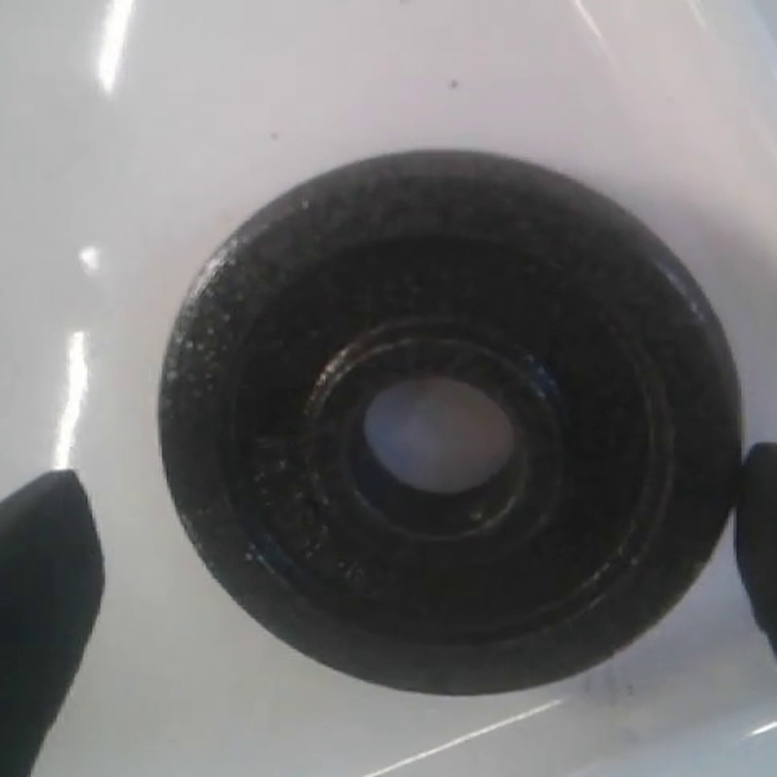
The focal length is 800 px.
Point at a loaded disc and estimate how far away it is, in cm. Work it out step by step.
Location: (481, 274)
Edges: (161, 423), (738, 423)
Apparent span = 738 - 161 = 577 px
Actual span ~ 8.6 cm
Depth = focal length * actual span / apparent span = 800 * 8.6 / 577 = 11.9 cm
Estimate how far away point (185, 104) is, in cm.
13.5
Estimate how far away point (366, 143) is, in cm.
13.3
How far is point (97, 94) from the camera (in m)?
0.137
